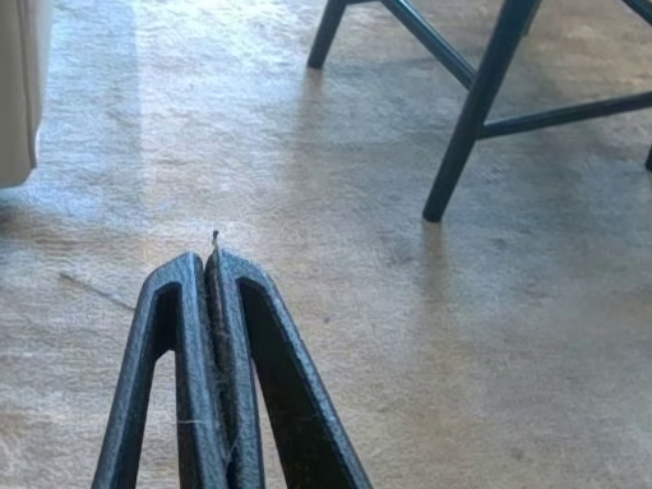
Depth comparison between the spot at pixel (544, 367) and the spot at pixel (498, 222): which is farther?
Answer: spot at pixel (498, 222)
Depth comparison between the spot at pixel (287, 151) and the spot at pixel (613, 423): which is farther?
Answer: spot at pixel (287, 151)
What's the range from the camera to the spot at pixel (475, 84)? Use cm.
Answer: 106.2
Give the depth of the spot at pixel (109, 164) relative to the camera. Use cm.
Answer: 112.4
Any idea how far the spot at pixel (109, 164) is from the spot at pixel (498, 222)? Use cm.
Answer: 53.4
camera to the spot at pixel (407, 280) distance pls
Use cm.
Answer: 107.9
